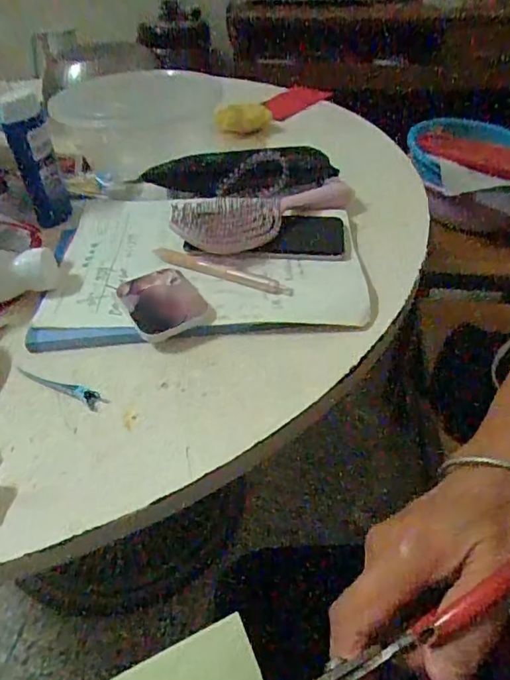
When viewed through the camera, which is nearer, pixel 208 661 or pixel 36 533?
pixel 208 661

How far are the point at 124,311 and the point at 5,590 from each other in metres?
0.224

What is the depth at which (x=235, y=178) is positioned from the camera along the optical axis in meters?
0.594

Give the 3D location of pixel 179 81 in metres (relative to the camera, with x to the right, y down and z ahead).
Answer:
(-0.114, -0.390, 0.777)

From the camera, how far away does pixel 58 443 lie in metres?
0.366

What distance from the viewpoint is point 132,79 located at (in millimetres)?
809

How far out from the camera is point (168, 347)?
16.79 inches

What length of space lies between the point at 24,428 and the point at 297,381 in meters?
0.205

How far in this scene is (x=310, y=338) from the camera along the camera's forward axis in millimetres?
435

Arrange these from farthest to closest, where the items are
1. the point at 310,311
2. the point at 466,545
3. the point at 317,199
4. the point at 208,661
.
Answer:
the point at 317,199
the point at 310,311
the point at 466,545
the point at 208,661

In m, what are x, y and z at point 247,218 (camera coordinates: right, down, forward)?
(-0.008, -0.121, 0.511)

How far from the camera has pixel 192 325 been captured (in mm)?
430

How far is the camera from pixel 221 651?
225 mm

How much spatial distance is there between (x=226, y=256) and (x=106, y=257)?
123 millimetres

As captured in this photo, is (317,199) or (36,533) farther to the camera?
(317,199)

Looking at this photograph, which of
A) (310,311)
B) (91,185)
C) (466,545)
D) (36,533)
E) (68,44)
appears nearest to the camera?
(466,545)

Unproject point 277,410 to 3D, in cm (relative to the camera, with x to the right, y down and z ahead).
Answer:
(1.7, 5.3, 38.4)

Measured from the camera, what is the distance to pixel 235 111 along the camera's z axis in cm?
71.2

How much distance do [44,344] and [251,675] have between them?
0.307 metres

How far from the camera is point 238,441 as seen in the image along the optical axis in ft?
1.194

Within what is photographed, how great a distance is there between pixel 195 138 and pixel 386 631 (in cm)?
81.7

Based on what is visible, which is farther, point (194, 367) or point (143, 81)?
point (143, 81)

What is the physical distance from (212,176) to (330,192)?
137mm
